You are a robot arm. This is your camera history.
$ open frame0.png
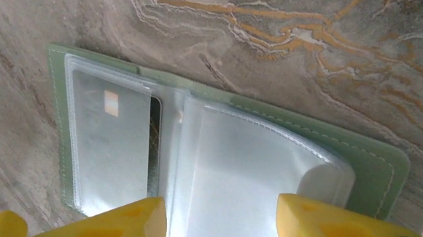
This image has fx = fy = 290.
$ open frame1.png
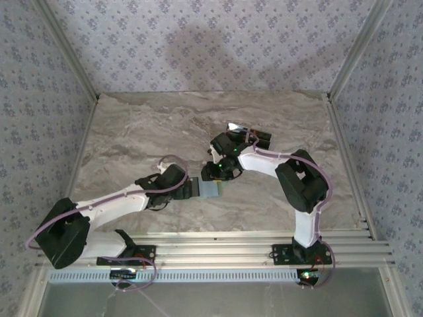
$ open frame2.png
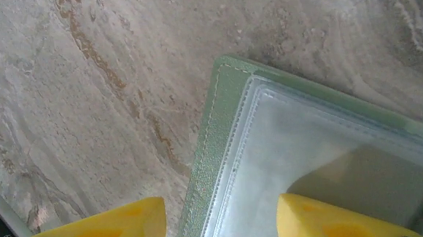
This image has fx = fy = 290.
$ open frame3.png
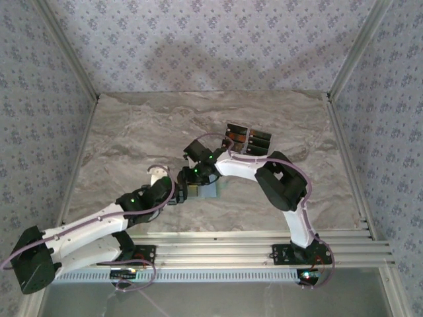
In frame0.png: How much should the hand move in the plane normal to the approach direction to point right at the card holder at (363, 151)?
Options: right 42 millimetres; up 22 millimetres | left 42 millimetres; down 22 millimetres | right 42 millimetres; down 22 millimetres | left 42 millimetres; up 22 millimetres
right 42 millimetres; up 22 millimetres

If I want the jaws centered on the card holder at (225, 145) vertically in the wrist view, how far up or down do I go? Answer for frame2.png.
Up 11 millimetres

